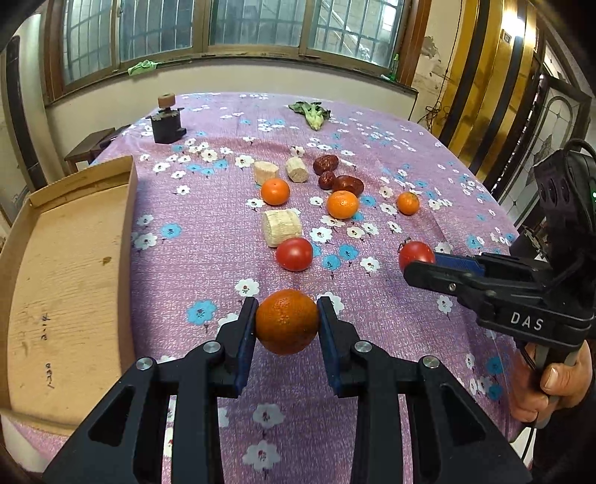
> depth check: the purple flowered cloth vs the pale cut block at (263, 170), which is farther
pale cut block
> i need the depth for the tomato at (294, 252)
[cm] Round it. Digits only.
19
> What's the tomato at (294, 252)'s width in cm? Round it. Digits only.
3
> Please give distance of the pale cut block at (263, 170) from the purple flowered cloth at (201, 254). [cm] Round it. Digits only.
13
